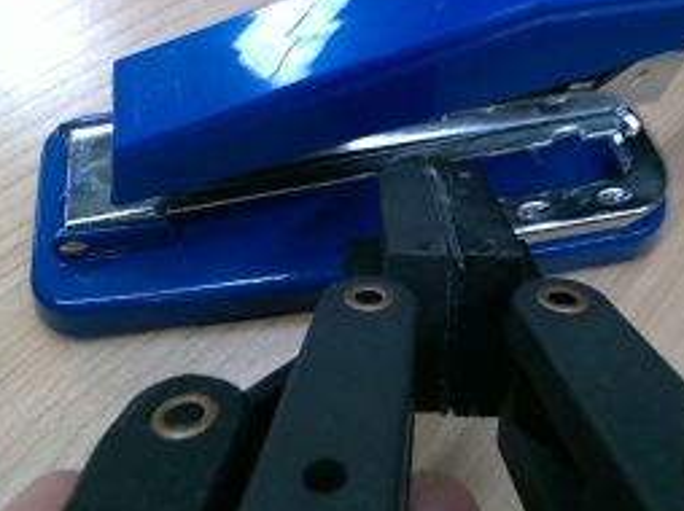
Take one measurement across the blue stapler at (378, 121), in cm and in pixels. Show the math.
Physical size ≈ 12.9 cm
Opposite edges: (40, 173), (668, 77)
Size in pixels = √((668 - 40)² + (173 - 77)²) = 635 px
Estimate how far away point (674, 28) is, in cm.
9.5
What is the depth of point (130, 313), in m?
0.107
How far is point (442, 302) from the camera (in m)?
0.067
